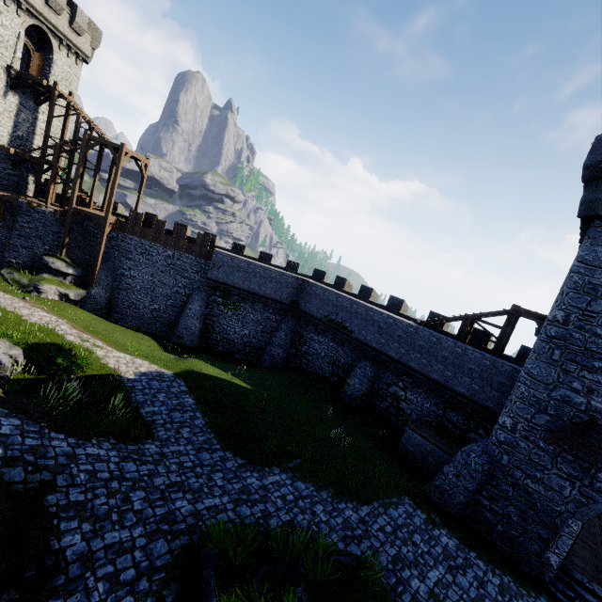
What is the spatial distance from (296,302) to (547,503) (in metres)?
19.4

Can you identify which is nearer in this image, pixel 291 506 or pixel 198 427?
pixel 291 506

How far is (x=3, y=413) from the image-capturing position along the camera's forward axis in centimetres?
852

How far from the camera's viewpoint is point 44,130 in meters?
25.5

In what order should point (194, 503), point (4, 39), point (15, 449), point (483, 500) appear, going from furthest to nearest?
point (4, 39) → point (483, 500) → point (194, 503) → point (15, 449)

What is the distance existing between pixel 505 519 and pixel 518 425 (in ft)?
12.7

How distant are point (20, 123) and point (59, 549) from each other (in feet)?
110

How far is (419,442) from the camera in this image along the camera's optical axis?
1647 cm

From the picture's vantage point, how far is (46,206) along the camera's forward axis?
24.3 m

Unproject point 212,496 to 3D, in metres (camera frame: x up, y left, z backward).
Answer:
(-6.42, 2.93, -9.91)

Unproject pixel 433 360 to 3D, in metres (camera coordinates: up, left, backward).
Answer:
(-3.62, -8.02, -18.27)

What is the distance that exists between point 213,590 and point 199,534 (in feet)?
6.24

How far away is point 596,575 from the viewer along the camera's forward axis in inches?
473

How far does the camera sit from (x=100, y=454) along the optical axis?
9367 millimetres

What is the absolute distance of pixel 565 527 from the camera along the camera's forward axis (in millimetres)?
11328

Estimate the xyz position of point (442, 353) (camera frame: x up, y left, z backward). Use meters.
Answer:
(-3.11, -8.44, -17.95)

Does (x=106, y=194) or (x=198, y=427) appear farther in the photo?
(x=106, y=194)

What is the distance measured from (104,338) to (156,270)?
26.7 feet

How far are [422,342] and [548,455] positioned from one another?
8.00 m

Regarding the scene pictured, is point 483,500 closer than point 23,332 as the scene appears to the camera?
Yes

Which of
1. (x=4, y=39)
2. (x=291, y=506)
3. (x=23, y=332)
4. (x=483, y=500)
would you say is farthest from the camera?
(x=4, y=39)

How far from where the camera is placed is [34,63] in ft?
85.9

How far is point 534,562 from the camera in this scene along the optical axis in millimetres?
11688
